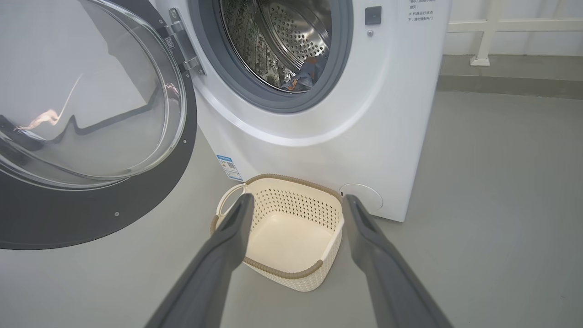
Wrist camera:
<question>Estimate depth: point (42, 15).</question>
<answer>Around 0.291 m.</answer>
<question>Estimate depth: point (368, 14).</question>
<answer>Around 0.299 m.</answer>
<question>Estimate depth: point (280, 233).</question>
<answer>Around 0.600 m.</answer>
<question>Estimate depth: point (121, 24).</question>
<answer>Around 0.379 m.</answer>
